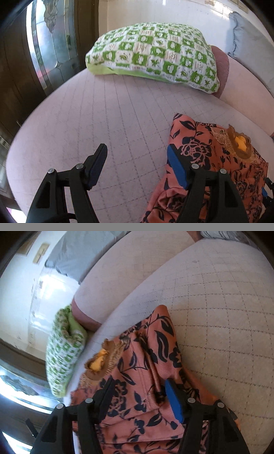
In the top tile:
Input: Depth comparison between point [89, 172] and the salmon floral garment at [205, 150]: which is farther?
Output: the salmon floral garment at [205, 150]
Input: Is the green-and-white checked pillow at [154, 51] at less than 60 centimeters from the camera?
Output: yes
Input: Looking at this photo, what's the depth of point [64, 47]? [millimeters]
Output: roughly 484 millimeters
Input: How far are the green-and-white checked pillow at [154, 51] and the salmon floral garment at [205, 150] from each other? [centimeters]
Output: roughly 29.1 centimeters
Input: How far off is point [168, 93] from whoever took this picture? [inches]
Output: roughly 12.5 inches
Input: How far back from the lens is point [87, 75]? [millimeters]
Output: roughly 369 millimeters
